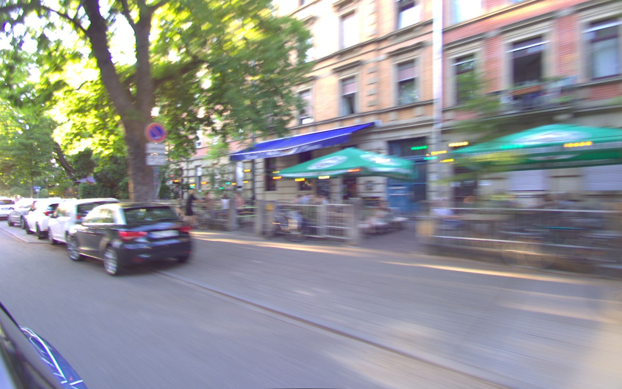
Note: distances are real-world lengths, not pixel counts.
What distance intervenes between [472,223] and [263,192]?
634 inches

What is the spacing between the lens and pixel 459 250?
6.92 meters

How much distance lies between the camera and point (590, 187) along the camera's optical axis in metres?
10.9

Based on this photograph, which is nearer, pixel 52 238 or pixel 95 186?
pixel 52 238

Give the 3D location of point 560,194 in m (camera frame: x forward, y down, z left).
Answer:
(10.17, 0.04, -8.00)

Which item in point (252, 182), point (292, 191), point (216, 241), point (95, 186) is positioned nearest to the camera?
point (216, 241)

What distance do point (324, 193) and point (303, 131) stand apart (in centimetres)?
399

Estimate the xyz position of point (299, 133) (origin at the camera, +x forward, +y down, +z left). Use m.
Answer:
(19.30, -3.46, 0.40)

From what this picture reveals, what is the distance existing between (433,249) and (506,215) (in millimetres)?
2147

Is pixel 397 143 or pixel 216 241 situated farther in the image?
pixel 397 143

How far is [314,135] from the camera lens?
58.8ft

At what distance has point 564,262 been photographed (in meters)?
5.76

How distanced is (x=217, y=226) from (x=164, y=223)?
6.44 meters

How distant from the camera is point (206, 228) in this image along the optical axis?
523 inches

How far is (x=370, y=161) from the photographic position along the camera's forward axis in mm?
9903

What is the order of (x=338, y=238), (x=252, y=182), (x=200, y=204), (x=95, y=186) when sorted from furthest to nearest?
(x=95, y=186) → (x=252, y=182) → (x=200, y=204) → (x=338, y=238)

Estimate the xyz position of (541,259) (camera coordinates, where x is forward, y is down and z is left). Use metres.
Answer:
(5.97, 1.19, -4.34)

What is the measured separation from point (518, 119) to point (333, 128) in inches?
336

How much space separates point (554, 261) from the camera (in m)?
5.85

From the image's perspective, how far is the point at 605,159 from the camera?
9368 millimetres

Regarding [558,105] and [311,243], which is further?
[558,105]

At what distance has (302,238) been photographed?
376 inches

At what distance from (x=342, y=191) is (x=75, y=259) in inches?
487
